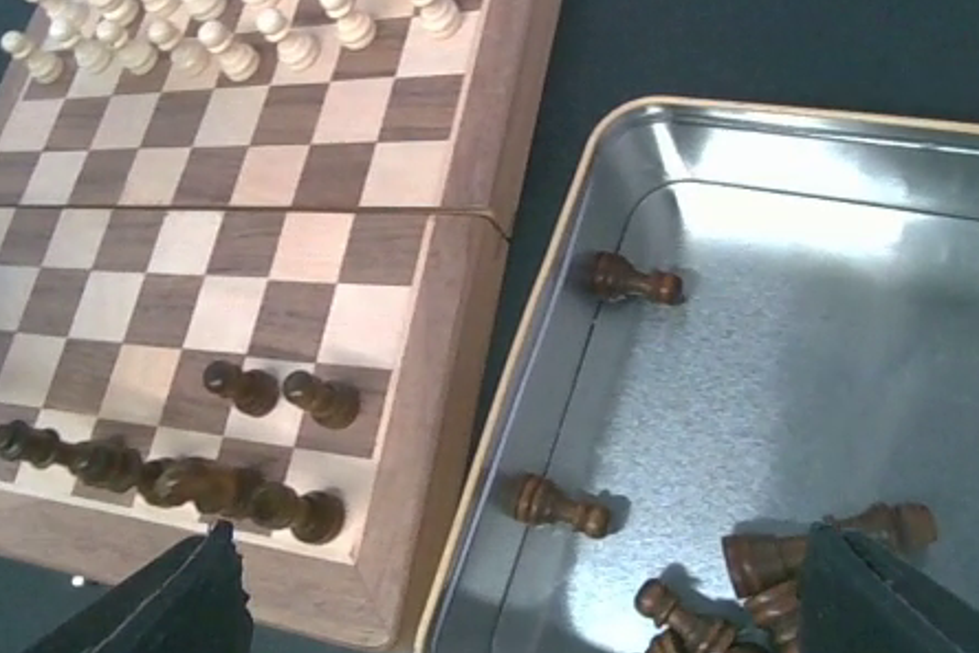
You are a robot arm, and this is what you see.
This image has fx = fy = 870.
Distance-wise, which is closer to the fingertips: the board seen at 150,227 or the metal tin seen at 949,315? the metal tin
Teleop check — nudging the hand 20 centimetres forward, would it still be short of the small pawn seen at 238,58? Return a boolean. true
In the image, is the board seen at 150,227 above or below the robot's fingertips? above
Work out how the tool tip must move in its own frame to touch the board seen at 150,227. left: 15.1 centimetres; down: 6.4 centimetres; forward: 25.5 centimetres
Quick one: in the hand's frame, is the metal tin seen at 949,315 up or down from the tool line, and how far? down: 4.8 centimetres
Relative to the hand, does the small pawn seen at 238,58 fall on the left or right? left
